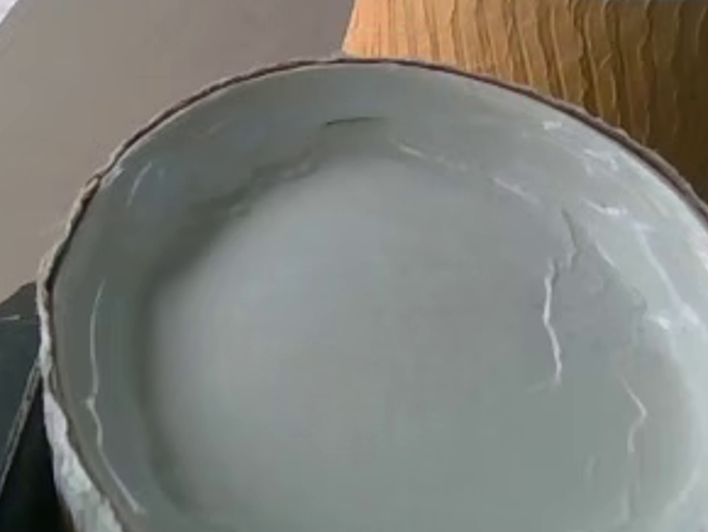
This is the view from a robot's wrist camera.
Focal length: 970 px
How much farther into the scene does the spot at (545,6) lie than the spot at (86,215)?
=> 2.4 cm
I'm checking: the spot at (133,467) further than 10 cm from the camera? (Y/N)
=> N
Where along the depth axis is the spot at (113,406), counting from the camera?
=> 6.5 cm
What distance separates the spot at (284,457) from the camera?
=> 6.7 cm
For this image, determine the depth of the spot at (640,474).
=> 6.8 cm
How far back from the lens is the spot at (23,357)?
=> 7.2 cm
